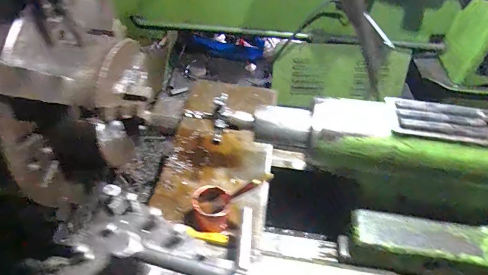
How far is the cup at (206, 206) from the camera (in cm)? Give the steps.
Edges: (211, 185), (211, 232)
Actual size ≈ 8.3 cm
Size in the image = 232 − 185 = 47 px
Focal length ≈ 340 px
Depth = focal length × actual size / size in the image = 340 × 8.3 / 47 = 60.0 cm
